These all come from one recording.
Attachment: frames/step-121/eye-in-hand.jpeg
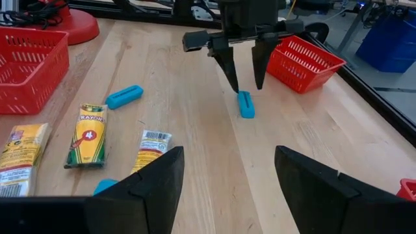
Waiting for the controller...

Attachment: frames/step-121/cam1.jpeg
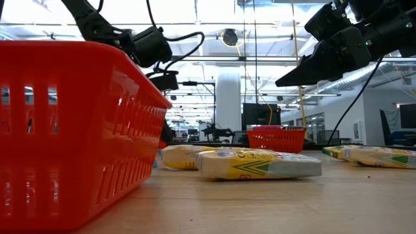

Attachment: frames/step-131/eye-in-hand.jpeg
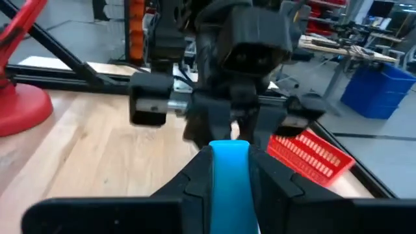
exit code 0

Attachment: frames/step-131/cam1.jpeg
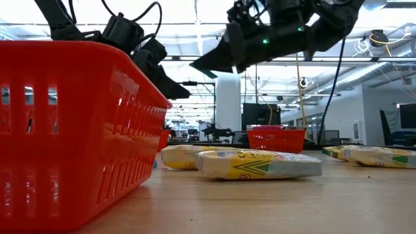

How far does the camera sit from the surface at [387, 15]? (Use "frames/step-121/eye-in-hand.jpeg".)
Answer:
About 2543 mm
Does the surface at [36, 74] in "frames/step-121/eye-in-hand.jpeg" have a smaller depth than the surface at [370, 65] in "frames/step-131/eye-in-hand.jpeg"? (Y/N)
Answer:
Y
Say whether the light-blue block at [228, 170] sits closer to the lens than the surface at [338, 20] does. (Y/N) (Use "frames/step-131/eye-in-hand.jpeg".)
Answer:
Y
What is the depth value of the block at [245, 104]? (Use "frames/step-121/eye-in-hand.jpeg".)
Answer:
About 347 mm
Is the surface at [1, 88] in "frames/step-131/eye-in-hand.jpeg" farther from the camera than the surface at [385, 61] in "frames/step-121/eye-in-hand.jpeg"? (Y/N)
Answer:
N
